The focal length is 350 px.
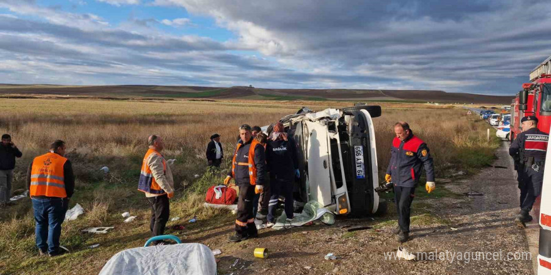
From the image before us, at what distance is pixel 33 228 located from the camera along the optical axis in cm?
572

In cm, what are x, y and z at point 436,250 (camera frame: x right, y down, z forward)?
(197, 139, 422)

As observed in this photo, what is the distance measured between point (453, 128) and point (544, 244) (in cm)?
1878

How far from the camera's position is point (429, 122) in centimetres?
2352

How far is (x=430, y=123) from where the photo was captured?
2289 centimetres

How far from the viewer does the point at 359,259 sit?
13.4ft

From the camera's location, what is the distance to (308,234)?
500 centimetres

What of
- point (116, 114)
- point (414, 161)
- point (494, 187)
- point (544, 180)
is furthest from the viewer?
point (116, 114)

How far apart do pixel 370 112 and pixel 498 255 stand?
2.75 metres

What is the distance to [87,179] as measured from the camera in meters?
8.85

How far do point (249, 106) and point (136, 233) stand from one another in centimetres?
5287

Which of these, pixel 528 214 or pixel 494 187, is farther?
pixel 494 187

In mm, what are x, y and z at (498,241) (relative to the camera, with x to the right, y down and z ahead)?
(2881, 1346, 4461)

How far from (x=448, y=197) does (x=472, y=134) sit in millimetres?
12774

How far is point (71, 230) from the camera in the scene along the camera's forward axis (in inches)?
223

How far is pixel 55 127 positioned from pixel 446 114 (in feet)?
122

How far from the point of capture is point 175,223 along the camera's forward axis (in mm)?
6082

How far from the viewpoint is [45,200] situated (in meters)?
4.66

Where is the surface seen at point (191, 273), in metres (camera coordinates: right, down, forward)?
(-0.69, 1.11, 2.81)

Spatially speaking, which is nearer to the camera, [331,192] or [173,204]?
[331,192]

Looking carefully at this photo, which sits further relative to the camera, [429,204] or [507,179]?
[507,179]

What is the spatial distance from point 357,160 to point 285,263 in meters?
2.00

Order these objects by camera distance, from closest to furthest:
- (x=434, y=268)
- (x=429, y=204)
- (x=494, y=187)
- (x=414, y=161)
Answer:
1. (x=434, y=268)
2. (x=414, y=161)
3. (x=429, y=204)
4. (x=494, y=187)
